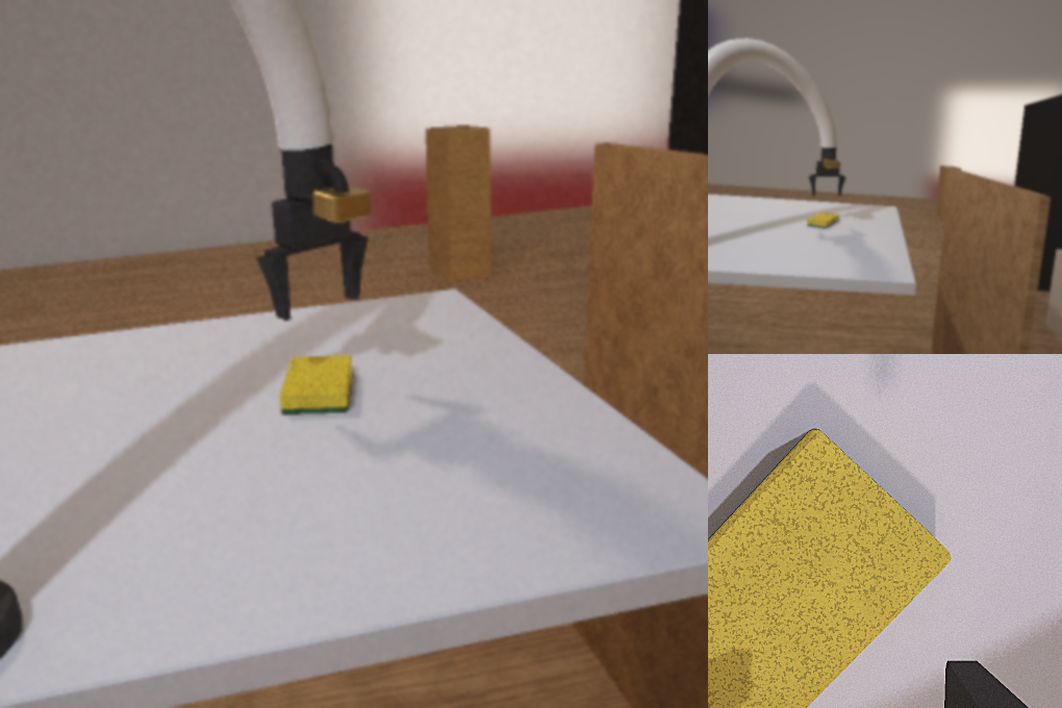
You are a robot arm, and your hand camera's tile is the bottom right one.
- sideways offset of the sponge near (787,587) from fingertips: right by 0.6 centimeters
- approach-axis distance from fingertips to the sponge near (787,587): 7.4 centimeters
